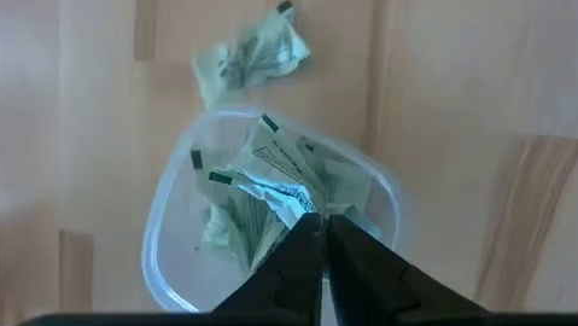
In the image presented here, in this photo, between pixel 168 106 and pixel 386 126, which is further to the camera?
pixel 168 106

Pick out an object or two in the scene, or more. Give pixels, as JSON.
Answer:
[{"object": "sachets", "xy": [284, 188]}]

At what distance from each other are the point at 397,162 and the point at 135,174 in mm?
133

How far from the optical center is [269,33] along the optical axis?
17.9 cm

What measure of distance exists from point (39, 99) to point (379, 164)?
184mm

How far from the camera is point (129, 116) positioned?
20.1 cm

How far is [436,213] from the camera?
0.577 ft

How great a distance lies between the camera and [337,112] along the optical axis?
179 mm

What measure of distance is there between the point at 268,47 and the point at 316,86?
29 mm

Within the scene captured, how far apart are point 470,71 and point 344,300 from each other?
0.407 ft

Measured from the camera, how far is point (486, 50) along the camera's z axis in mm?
163

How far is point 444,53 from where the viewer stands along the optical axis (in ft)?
0.55

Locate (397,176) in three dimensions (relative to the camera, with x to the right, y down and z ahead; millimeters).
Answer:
(49, 6, 177)

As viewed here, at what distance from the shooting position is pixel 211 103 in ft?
0.63

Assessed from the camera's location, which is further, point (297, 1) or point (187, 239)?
point (187, 239)

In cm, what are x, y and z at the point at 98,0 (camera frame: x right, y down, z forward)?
(-9.6, -8.2, 19.6)

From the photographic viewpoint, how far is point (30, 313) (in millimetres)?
233

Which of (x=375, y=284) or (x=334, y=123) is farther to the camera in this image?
(x=334, y=123)
